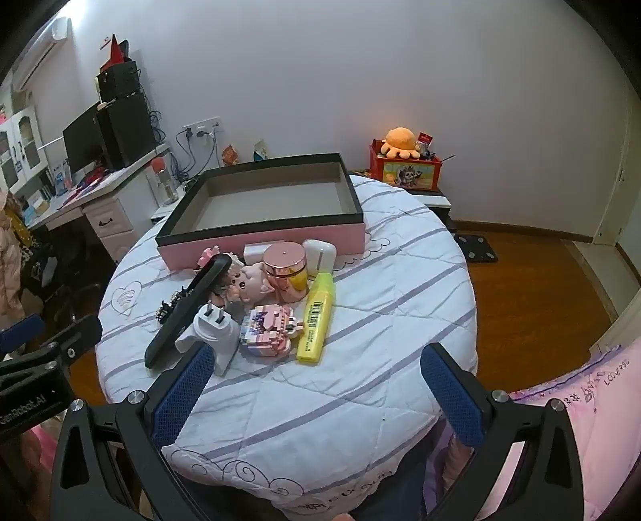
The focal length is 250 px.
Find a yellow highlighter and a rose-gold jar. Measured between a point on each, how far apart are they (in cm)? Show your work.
Yellow highlighter: pixel (321, 291), depth ≈ 25.9 cm
Rose-gold jar: pixel (285, 263), depth ≈ 24.5 cm
Offset in the image plane ≈ 4.6 cm
Depth offset = 25.9 - 24.5 = 1.4 cm
Straight-line distance = sqrt(offset in the image plane^2 + depth offset^2) = sqrt(4.6^2 + 1.4^2) = 4.8 cm
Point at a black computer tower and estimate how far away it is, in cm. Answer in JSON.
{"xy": [127, 138], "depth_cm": 81.3}
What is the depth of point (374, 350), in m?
0.220
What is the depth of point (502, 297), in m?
1.073
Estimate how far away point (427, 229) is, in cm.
34.4
